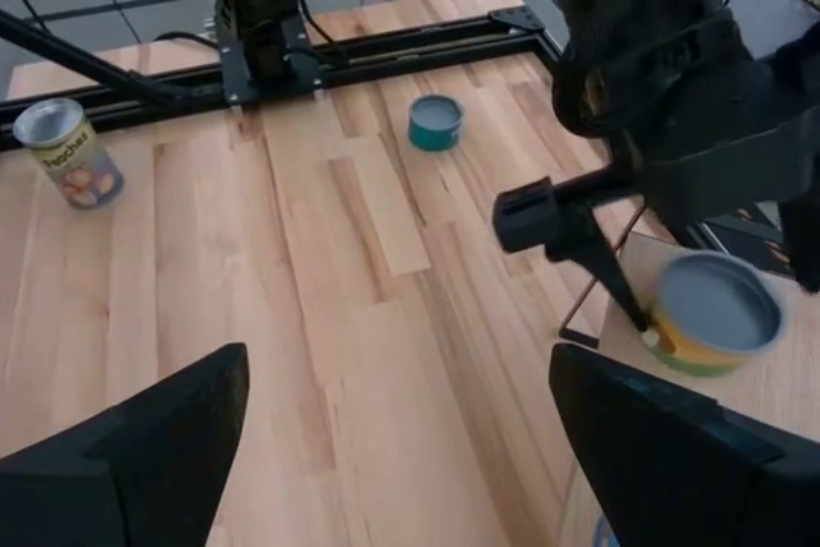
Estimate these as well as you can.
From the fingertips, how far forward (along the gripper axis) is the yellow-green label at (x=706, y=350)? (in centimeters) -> Approximately 13.5 centimeters.
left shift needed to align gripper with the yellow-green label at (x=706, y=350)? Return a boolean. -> false
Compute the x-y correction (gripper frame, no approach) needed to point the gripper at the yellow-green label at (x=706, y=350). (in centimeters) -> 17.2 centimeters to the right, 7.2 centimeters down.
